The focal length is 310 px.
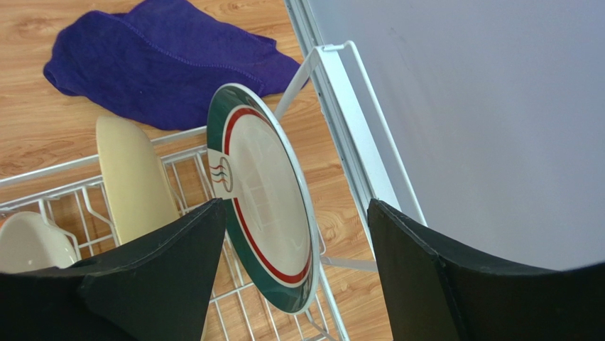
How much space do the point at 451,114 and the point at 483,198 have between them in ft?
0.313

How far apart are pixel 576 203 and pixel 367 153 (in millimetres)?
191

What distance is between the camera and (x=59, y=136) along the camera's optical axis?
0.383m

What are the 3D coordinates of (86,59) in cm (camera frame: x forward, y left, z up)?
(38.3, 26.9, 13.8)

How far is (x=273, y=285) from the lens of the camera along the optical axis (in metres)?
0.283

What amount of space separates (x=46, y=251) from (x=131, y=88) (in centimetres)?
22.1

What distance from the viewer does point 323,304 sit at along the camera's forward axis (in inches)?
16.19

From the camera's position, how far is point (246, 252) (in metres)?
0.328

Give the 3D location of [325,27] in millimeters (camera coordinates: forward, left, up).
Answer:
(549, -47, 252)

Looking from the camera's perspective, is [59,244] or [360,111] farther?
[59,244]

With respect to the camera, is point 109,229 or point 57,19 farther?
point 57,19

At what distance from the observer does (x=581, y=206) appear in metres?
0.242

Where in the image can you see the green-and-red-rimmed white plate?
(266,213)

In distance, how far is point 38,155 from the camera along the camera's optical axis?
1.220 ft

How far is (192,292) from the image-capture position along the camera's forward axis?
104 mm

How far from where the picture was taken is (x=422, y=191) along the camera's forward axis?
410 millimetres

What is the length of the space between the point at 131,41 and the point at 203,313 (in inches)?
16.45
